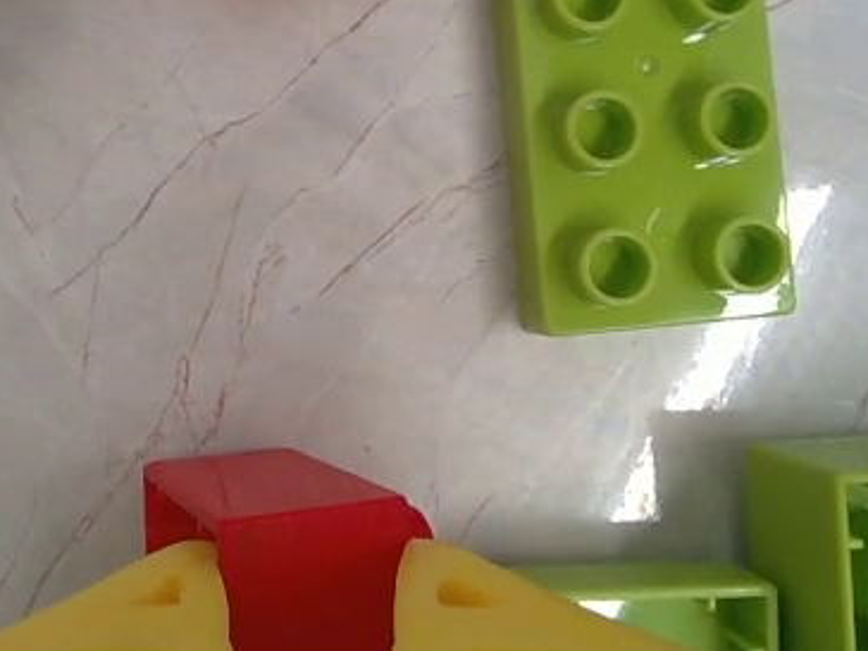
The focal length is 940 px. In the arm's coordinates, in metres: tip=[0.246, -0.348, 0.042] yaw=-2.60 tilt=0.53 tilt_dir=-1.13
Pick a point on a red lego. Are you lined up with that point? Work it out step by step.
Red lego: pixel (311, 537)
Where the gripper would land: (313, 602)
Error right in the picture ≈ -0.001 m
Error up in the picture ≈ 0.009 m
Picture right, in the arm's axes = (cos(yaw), sin(yaw)) = (cos(-2.60), sin(-2.60)) = (-0.857, -0.516)
Picture up, in the arm's axes = (-sin(yaw), cos(yaw)) = (0.516, -0.857)
Move = error right × picture right + error up × picture up = -0.001 × (-0.857, -0.516) + 0.009 × (0.516, -0.857) = (0.006, -0.007) m
New position = tip + move = (0.246, -0.348) + (0.006, -0.007) = (0.252, -0.355) m
Distance to move = √(0.006² + (-0.007)²) = 0.009 m
Lined up (within 0.02 m)? 0.009 < 0.02, so yes
